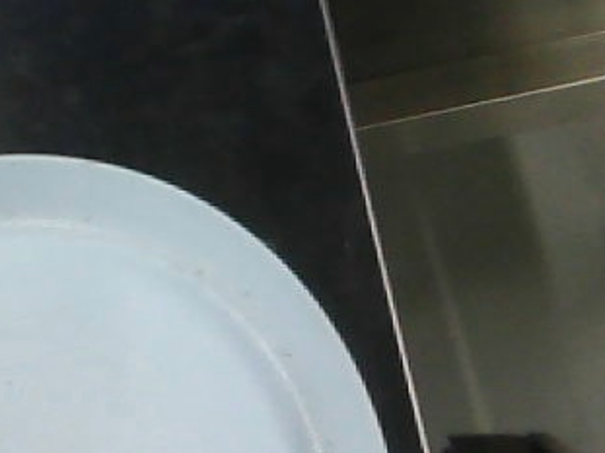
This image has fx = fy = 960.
the surface at (261, 251) camera depth ... 22.9 centimetres
depth difference (the surface at (465, 174) farther than the surface at (331, 331)) ... 92.0 centimetres
the surface at (331, 389) z distance from camera ... 22.1 centimetres
estimated depth of the surface at (541, 47) ... 76.6 centimetres
depth to the surface at (106, 257) ... 24.4 centimetres
